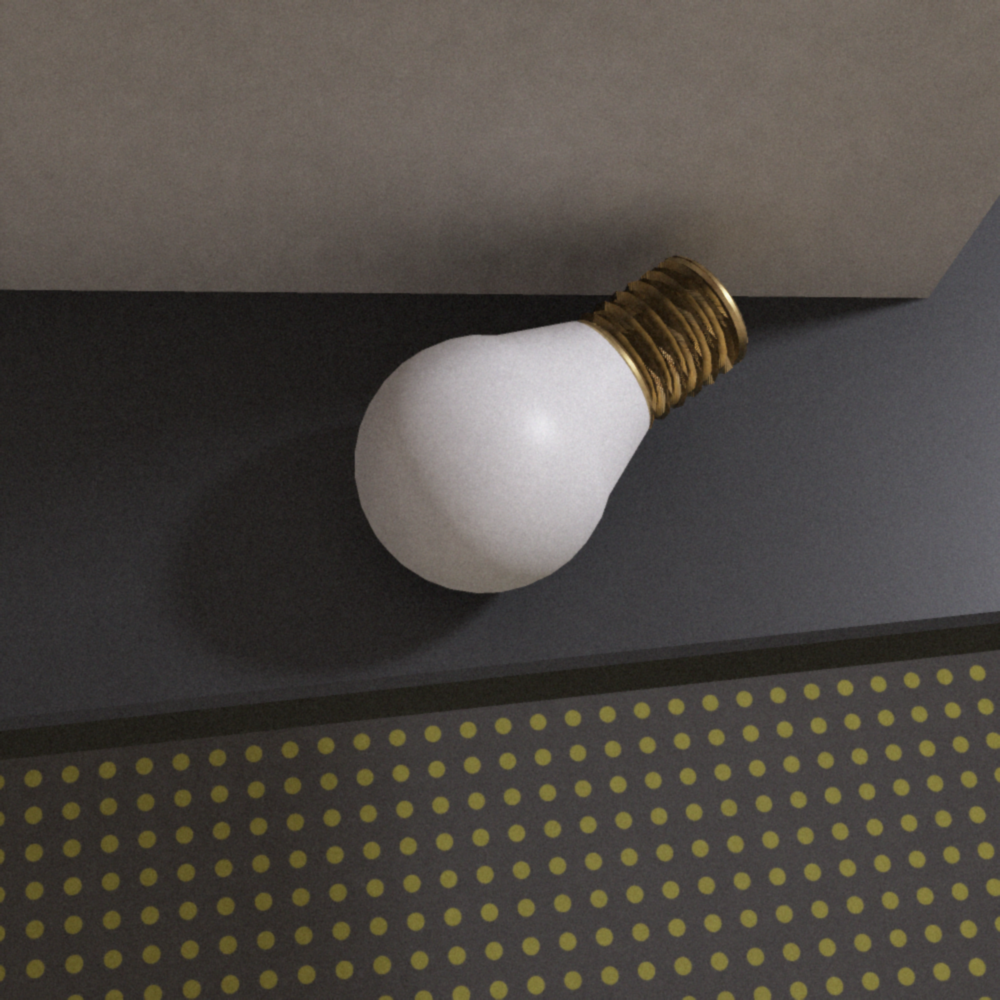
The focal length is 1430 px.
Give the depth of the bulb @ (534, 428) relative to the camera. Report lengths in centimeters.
About 24.8 centimeters
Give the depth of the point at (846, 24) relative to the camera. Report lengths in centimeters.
About 22.9 centimeters
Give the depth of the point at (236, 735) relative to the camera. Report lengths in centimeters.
About 113.9 centimeters
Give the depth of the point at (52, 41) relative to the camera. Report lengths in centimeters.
About 22.9 centimeters
